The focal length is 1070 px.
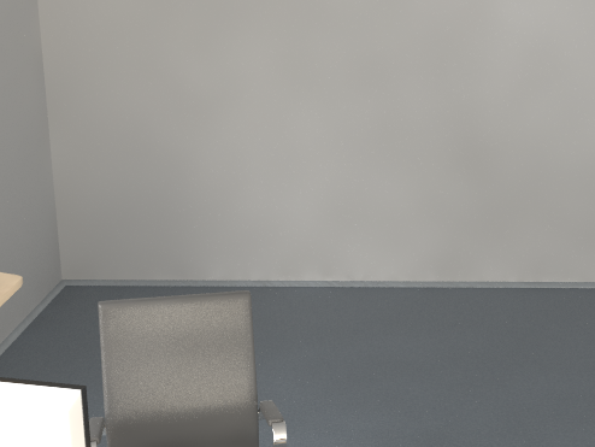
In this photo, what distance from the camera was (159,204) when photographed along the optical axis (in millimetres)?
6731

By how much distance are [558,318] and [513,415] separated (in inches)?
51.7

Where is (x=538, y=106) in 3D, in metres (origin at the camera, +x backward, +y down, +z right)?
(-6.33, -0.71, 1.45)

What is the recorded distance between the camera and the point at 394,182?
6546 mm

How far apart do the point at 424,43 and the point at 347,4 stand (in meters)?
0.51

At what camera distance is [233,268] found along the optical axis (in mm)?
6798

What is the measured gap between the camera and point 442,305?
6.36 m

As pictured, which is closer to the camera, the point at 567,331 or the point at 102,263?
the point at 567,331

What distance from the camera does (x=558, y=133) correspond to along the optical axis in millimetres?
6358

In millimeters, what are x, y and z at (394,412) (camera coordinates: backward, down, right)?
(-4999, 888, 456)

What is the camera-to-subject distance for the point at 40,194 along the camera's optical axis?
6.52 metres

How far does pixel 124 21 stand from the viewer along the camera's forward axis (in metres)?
6.44

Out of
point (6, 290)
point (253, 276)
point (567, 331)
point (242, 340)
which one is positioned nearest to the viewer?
point (6, 290)

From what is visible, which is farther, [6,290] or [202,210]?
[202,210]

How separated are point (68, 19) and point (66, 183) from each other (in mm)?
998

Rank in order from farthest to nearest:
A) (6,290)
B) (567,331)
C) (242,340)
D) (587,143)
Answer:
(587,143), (567,331), (242,340), (6,290)

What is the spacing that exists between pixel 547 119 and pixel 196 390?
358cm

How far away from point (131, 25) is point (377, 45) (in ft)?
4.77

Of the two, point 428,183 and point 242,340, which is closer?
point 242,340

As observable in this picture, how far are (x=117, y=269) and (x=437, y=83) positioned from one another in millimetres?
2324

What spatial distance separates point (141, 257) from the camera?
6838mm

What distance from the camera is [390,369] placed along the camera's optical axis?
5479mm

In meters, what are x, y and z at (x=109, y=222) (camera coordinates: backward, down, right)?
(-6.80, -0.01, -1.16)
